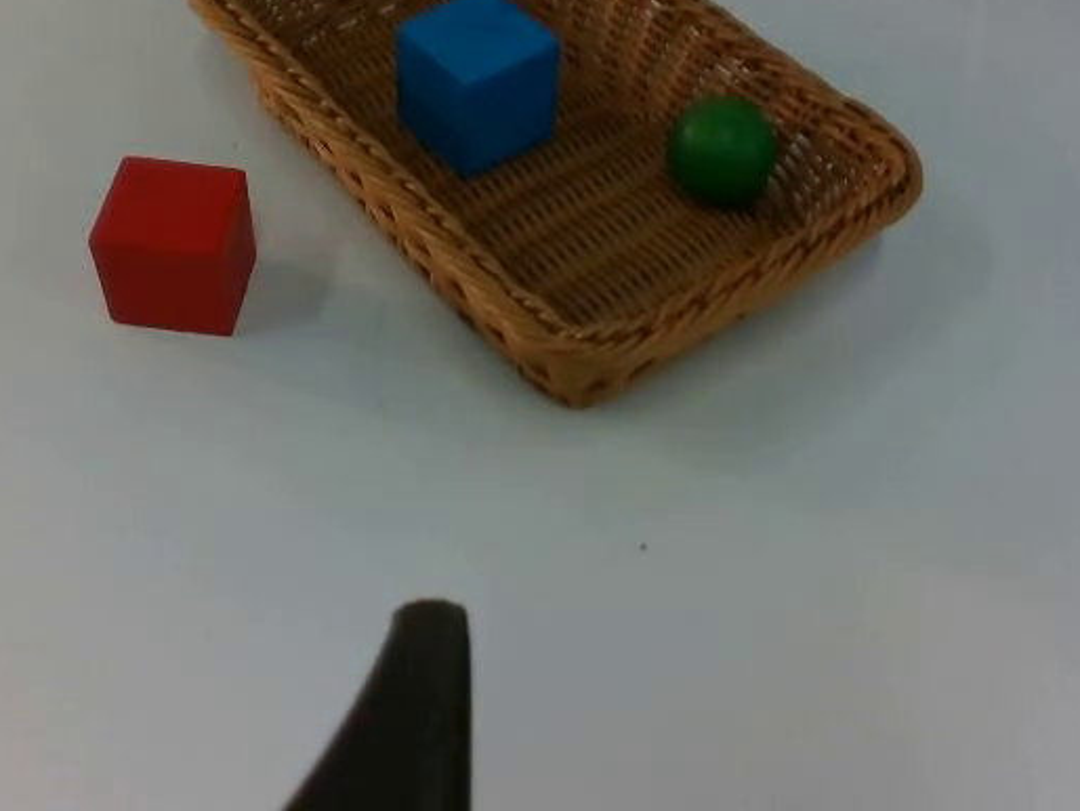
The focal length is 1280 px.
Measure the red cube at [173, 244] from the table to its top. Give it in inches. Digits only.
2.0
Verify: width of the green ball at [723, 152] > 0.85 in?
yep
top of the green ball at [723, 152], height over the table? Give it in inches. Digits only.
2.0
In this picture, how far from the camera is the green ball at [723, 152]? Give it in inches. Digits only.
20.1
